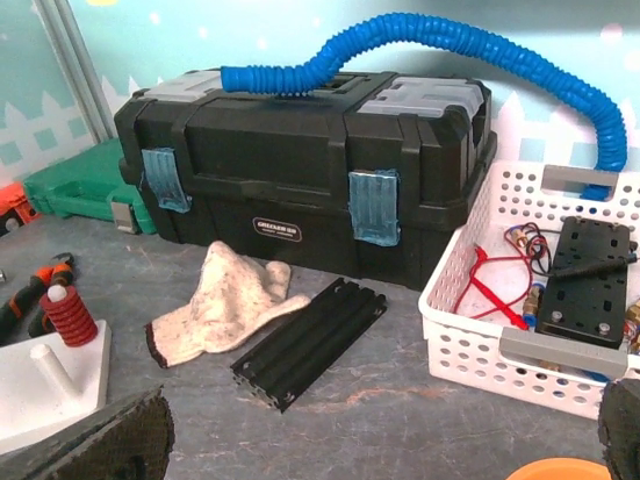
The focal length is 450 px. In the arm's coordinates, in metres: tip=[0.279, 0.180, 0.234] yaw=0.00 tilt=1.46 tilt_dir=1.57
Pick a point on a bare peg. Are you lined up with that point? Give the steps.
Bare peg: at (47, 370)
Where the gripper would land if lowered straight down: below the picture
Gap right in the picture ≈ -0.254 m
Gap up in the picture ≈ 0.167 m
Picture right, in the arm's axes = (cos(yaw), sin(yaw)) = (cos(0.00), sin(0.00)) = (1.000, 0.000)
Picture up, in the arm's axes = (-sin(yaw), cos(yaw)) = (0.000, 1.000)
Move = gap right × picture right + gap up × picture up = -0.254 × (1.000, 0.000) + 0.167 × (0.000, 1.000) = (-0.254, 0.167) m
Goal = tip + move = (0.279, 0.180) + (-0.254, 0.167) = (0.025, 0.347) m
Length of the move = √((-0.254)² + 0.167²) = 0.304 m
Lined up (within 0.02 m)? 0.304 ≥ 0.02, so no
